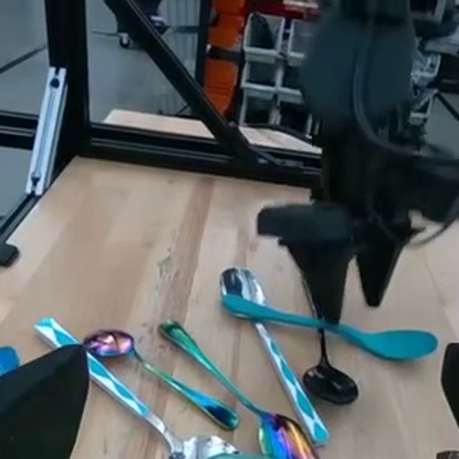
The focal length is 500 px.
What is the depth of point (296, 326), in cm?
42.1
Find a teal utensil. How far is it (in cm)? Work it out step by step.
Position in the image: (400, 345)
Edge pixels: (228, 311), (433, 350)
Apparent span = √((433 − 228)² + (350 − 311)²) = 209 px
Real span ≈ 16.8 cm
Distance from the camera = focal length × real span / apparent span = 500 × 16.8 / 209 = 40.2 cm
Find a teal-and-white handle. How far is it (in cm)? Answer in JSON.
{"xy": [303, 407], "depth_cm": 33.9}
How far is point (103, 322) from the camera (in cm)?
39.9
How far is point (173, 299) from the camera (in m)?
0.432
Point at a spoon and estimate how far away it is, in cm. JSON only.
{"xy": [283, 441], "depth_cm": 30.9}
